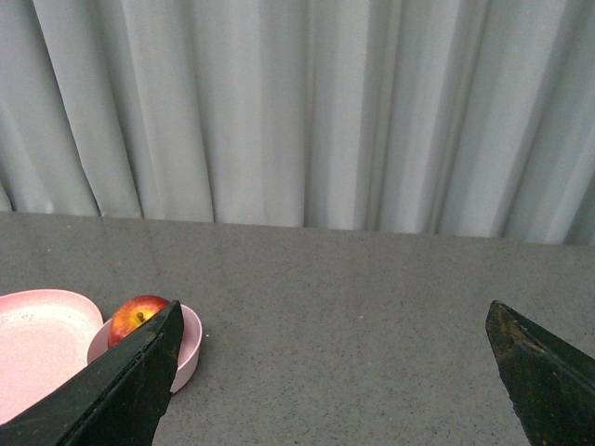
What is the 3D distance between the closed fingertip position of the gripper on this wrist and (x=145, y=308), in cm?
32.6

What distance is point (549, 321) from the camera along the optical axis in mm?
501

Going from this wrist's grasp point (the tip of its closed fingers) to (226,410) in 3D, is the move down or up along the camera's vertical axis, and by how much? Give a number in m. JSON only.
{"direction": "down", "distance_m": 0.169}

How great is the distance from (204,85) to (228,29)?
99 mm

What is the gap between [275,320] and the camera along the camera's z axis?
1.632ft

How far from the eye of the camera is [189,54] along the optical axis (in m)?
0.570

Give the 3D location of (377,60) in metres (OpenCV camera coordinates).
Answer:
(0.124, -0.259, 0.571)

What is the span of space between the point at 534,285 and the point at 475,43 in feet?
1.273

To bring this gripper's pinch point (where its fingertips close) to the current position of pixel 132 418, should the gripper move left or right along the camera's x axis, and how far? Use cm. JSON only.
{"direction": "left", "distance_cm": 4.2}

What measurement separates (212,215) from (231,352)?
0.339 m

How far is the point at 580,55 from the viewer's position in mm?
557

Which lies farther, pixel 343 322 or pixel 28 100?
pixel 28 100

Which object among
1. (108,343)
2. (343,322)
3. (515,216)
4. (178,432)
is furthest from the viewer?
(515,216)

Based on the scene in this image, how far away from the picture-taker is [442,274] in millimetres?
589

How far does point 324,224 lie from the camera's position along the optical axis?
737 mm

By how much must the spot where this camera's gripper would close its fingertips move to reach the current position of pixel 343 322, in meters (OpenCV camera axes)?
(0.053, 0.105, 0.394)

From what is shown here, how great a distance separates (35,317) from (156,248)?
20.4cm

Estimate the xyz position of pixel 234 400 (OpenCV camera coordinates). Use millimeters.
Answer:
(-68, 186, 396)

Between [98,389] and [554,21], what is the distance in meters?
0.673

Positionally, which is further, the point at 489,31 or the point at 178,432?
the point at 489,31

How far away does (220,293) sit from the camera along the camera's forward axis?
1.784ft

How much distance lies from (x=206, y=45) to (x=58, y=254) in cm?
42.9

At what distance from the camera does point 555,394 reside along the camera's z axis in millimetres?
76

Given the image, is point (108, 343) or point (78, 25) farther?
point (78, 25)

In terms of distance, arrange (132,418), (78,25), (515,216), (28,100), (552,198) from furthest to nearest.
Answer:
(515,216) > (552,198) > (28,100) > (78,25) > (132,418)

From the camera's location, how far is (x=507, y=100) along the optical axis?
58.2cm

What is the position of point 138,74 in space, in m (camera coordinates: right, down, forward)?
(-0.245, -0.236, 0.567)
